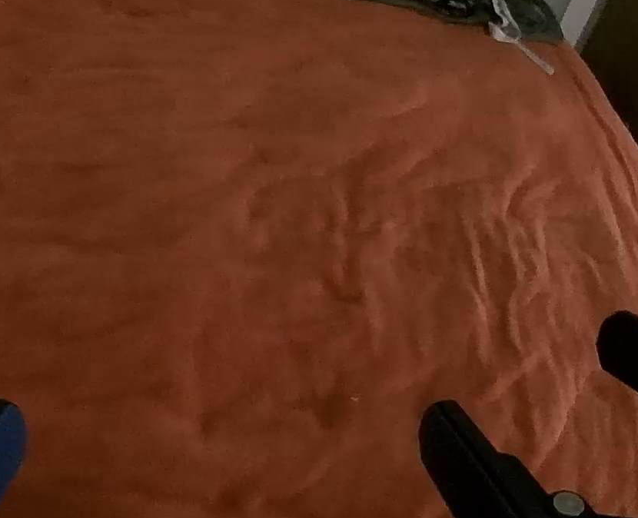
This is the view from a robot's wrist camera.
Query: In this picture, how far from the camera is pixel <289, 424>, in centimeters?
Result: 37.4
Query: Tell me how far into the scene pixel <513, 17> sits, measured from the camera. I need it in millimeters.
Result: 807
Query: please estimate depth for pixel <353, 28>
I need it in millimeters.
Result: 726
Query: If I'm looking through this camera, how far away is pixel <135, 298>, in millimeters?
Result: 400
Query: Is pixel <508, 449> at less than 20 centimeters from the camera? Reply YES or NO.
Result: NO
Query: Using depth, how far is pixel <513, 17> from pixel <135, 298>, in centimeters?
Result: 87.1
